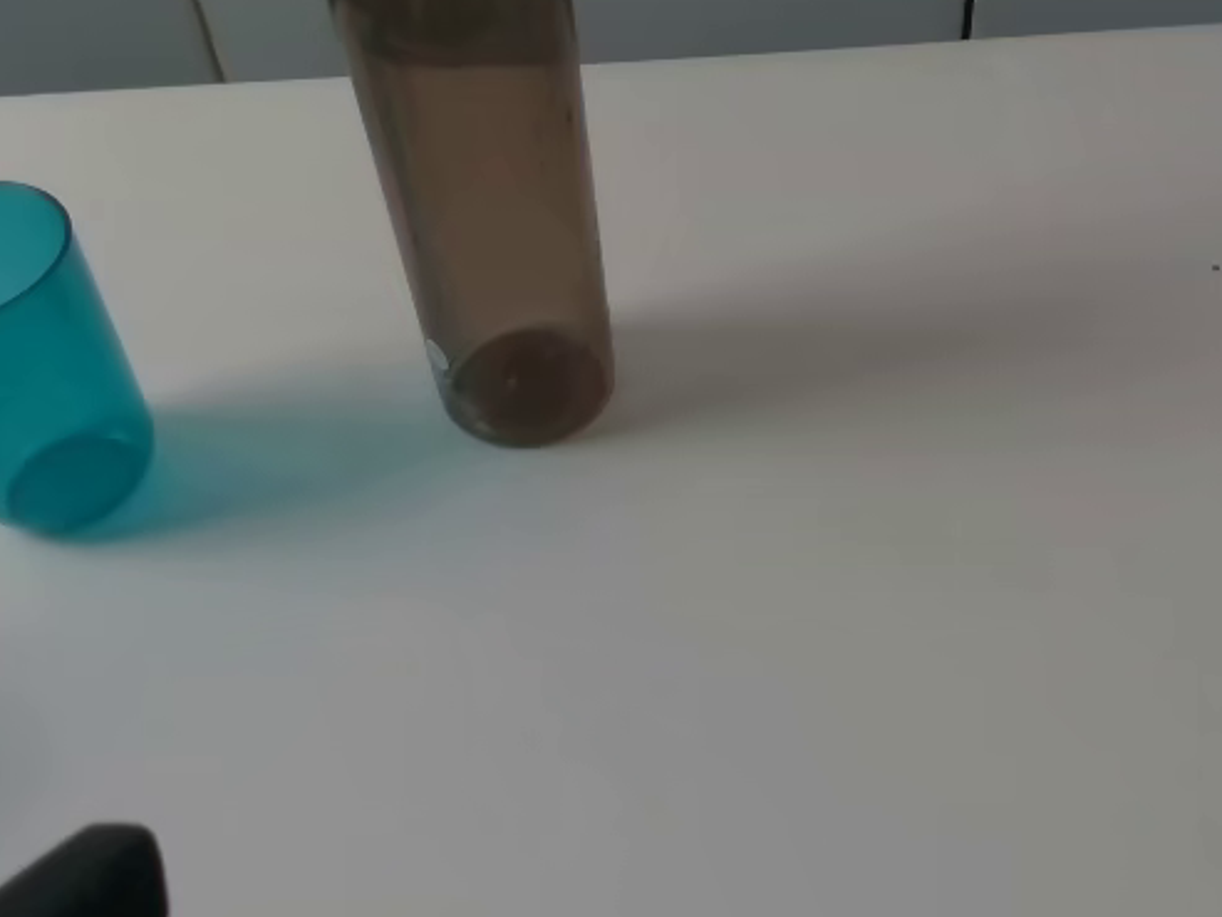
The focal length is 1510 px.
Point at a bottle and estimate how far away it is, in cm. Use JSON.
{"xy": [467, 167], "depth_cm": 41.2}
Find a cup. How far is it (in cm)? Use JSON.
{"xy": [8, 355], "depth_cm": 42.7}
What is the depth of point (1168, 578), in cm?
45.2
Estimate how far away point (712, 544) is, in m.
0.465
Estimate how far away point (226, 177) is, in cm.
58.4
